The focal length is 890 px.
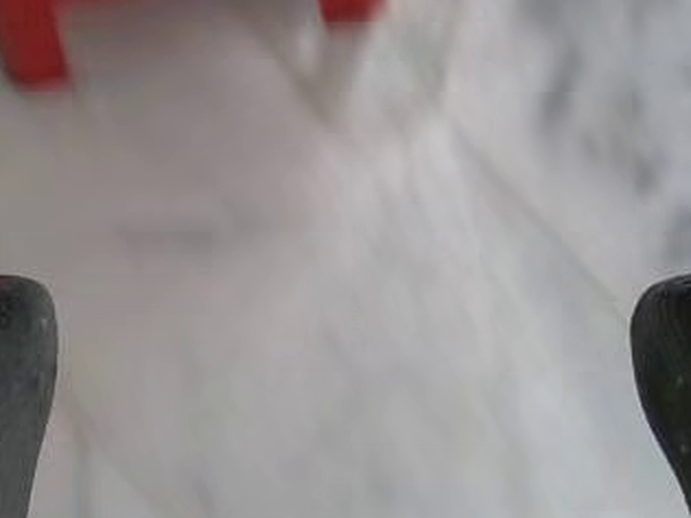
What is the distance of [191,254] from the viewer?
30.31 inches

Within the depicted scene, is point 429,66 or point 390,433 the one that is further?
point 429,66

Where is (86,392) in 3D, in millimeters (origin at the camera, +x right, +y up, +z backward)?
(-216, -111, -714)

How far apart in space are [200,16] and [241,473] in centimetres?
43.3

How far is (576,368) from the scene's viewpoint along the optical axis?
2.366 ft

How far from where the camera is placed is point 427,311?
0.735 m

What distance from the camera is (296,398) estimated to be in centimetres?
70.6

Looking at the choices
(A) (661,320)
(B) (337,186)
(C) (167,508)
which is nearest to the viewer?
(A) (661,320)

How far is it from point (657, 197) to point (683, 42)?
0.505 feet

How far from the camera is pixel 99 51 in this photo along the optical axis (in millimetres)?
833

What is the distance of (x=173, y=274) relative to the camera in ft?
2.501

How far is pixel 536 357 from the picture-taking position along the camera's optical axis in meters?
0.723

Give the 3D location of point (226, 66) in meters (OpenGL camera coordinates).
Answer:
(-0.112, 0.177, -0.831)

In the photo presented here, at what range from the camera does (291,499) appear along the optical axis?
673 mm

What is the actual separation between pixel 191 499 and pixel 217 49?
417 mm

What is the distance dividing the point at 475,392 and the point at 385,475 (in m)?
0.096

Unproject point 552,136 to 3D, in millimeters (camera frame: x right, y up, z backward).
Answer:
(172, 102, -801)

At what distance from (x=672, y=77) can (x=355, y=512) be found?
1.536 feet

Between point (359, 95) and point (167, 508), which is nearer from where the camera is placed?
point (167, 508)

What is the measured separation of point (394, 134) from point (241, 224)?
15.5 cm

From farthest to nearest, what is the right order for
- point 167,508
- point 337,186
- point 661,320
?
1. point 337,186
2. point 167,508
3. point 661,320

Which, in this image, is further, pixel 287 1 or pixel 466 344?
pixel 287 1

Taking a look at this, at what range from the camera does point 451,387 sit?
0.710 meters
